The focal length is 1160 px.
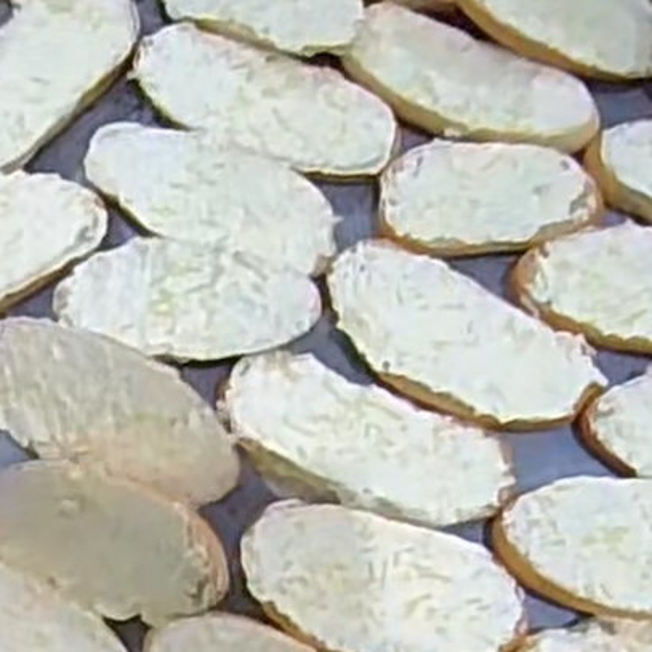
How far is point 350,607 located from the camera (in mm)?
359

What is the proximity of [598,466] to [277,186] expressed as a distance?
0.147 metres

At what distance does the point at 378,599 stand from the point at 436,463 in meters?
0.049

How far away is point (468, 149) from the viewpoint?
1.368 ft

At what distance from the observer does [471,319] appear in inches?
15.44

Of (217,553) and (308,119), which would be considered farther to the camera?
(308,119)

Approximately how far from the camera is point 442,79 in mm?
423

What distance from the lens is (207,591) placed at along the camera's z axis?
1.152ft

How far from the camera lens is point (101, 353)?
14.65 inches

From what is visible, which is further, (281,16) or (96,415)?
(281,16)

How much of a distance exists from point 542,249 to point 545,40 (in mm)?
77

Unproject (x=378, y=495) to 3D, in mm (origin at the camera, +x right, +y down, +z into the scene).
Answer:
(17, 55, 374)

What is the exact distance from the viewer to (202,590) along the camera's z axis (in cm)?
35.1

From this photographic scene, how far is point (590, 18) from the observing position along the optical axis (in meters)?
0.426

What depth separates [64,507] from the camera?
14.18 inches

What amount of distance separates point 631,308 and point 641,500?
0.067m

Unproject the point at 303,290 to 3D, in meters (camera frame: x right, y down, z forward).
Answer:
(-0.007, -0.012, 0.387)

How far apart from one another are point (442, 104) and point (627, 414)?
0.129 metres

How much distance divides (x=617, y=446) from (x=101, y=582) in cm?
17.2

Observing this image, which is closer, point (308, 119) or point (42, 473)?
point (42, 473)

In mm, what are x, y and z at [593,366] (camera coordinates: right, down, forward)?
(90, 13, 386)
